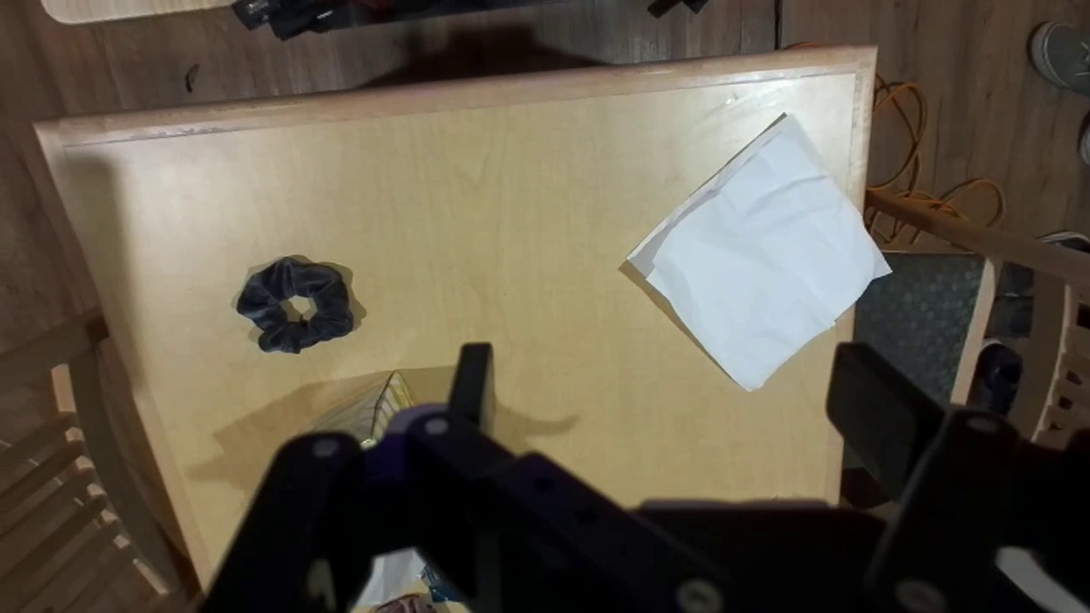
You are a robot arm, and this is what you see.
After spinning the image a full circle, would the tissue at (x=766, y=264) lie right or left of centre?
right

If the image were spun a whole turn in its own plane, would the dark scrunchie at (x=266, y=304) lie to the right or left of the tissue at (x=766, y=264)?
left

